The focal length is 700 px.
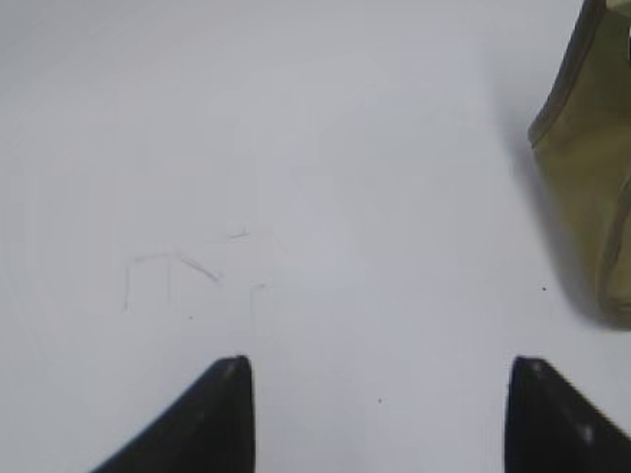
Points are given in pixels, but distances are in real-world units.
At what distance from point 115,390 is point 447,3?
1.304 feet

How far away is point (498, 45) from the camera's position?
528mm

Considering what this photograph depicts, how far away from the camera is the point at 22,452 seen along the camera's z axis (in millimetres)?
343

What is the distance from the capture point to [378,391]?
34.7 centimetres

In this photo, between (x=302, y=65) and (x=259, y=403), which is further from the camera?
(x=302, y=65)

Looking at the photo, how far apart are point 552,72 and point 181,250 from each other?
0.292 metres

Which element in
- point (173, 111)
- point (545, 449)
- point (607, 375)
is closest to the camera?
point (545, 449)

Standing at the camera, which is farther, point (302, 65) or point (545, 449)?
point (302, 65)

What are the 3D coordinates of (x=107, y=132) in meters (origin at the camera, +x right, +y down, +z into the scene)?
(-0.140, -0.070, 0.490)

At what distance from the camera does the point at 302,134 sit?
47.7 cm

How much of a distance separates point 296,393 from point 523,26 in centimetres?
35.3

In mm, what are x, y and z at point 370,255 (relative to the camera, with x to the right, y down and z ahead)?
(31, 11, 404)

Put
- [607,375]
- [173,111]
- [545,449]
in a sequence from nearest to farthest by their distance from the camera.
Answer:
[545,449], [607,375], [173,111]

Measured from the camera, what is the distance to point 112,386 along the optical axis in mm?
362

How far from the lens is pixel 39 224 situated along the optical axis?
438 mm

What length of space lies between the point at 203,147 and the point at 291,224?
94 mm

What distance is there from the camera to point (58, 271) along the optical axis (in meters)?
0.413

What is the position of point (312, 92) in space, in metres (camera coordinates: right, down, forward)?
(-0.002, -0.103, 0.505)

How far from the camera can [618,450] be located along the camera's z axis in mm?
86

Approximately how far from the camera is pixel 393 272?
395mm

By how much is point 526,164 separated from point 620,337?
0.434ft

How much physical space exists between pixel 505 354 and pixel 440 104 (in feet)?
0.663
